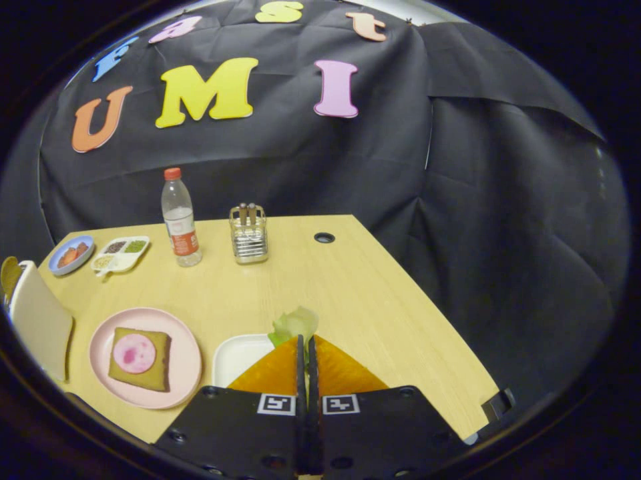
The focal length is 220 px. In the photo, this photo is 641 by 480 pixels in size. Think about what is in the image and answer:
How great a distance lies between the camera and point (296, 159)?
725 millimetres

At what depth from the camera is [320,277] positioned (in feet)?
1.403

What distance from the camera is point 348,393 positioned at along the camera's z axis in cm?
6.9

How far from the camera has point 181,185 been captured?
0.337 m

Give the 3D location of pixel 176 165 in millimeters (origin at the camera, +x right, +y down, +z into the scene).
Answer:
(-501, -307, 585)

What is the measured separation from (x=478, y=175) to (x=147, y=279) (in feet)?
3.318

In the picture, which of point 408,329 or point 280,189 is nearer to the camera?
point 408,329

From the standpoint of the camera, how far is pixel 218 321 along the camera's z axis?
292 millimetres

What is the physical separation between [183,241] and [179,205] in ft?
0.280

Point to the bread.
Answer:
(140,358)

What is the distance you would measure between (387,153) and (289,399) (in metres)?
0.883

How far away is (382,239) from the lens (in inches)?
37.32

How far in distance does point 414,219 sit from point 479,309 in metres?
0.519

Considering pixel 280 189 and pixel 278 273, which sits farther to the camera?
pixel 280 189

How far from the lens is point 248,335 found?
26.6 centimetres

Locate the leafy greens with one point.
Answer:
(296, 324)

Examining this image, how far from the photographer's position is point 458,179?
64.4 centimetres

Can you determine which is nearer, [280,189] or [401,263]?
[280,189]

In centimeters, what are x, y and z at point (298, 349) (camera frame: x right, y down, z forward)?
(-1.3, 7.5, 11.4)

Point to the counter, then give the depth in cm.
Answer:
(282, 280), 40.8 cm
